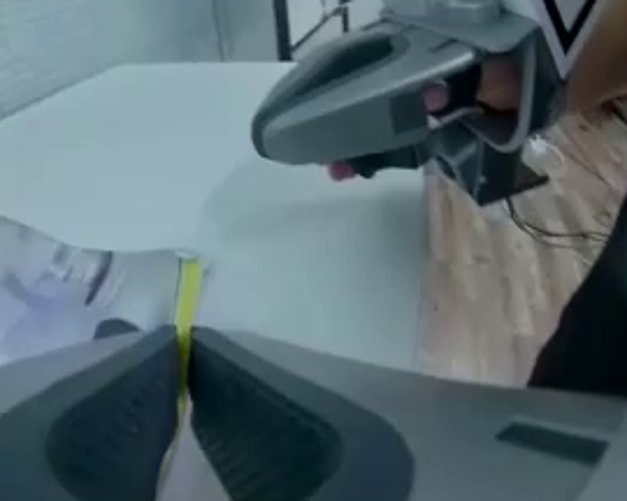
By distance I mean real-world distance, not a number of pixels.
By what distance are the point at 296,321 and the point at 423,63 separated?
143 millimetres

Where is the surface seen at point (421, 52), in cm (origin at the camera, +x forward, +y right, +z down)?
(15.3, 5.6, -8.7)

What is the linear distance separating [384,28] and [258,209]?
0.154m

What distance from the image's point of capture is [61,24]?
1.512 feet

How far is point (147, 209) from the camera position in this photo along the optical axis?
257 millimetres

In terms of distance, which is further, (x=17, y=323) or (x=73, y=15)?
(x=73, y=15)

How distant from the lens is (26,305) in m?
0.158

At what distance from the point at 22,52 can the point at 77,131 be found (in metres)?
0.278

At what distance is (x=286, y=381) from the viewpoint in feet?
0.297

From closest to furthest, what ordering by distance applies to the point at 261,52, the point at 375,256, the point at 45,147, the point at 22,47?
the point at 375,256 < the point at 45,147 < the point at 22,47 < the point at 261,52

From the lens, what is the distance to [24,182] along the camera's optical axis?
269mm

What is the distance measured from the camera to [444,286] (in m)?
1.322

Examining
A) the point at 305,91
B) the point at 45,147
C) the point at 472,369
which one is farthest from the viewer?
the point at 472,369

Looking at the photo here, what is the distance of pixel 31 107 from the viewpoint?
0.431m

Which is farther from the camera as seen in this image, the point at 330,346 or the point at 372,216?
the point at 372,216

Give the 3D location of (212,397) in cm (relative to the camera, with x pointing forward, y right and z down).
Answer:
(10.7, -2.8, 4.7)

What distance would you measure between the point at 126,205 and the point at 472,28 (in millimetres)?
266

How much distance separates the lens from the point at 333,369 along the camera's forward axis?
0.097 metres

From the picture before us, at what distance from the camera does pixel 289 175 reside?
30.8cm

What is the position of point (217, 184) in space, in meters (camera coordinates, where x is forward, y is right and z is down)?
(0.291, -0.080, -0.055)

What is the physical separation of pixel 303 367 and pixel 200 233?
170mm

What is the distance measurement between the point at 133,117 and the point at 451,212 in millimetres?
1486

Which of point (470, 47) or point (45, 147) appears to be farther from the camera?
point (45, 147)
